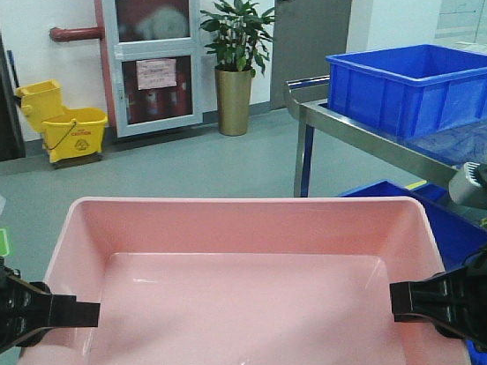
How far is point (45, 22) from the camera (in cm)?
296.9
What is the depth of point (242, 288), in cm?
45.1
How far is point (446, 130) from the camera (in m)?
1.261
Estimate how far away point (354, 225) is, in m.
0.425
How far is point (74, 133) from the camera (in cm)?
305.7
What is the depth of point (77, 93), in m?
3.247
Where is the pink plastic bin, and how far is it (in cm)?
(195, 296), 44.8 cm
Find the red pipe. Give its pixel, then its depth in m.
(58, 34), 3.018 m
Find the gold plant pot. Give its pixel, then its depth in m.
(233, 87), 3.319 m
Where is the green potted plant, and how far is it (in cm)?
(239, 47), 328.3 cm
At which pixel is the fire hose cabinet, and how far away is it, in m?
(155, 40), 3.117 m
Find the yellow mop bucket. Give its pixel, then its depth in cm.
(71, 136), 305.4 cm
